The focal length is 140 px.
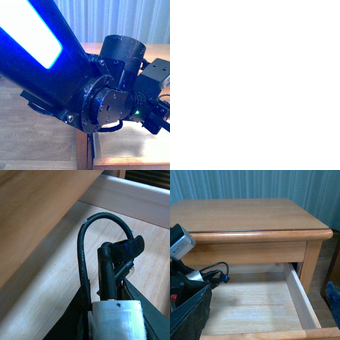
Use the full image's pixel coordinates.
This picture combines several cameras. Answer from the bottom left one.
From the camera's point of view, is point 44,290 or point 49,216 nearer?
point 49,216

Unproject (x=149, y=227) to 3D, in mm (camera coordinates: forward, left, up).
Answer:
(276, -129, 54)

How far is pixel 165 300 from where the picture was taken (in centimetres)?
20.6

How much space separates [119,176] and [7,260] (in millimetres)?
251

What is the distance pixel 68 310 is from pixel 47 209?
8.6cm

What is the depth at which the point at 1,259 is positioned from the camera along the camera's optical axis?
0.329 feet

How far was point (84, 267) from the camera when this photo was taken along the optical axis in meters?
0.081

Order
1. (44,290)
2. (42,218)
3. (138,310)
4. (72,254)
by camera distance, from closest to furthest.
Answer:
(138,310) → (42,218) → (44,290) → (72,254)

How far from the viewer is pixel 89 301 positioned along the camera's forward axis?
0.241ft

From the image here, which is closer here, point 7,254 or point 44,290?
point 7,254

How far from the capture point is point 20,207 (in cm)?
9.6

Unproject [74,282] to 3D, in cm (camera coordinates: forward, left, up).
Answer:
(23.3, 1.7, -4.5)

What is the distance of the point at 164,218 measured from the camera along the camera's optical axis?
0.258 meters

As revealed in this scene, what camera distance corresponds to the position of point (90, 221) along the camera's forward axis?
0.312ft

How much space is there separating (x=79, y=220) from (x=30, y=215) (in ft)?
0.667

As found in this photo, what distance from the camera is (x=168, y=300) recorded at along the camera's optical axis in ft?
0.677

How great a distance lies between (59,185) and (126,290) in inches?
4.01
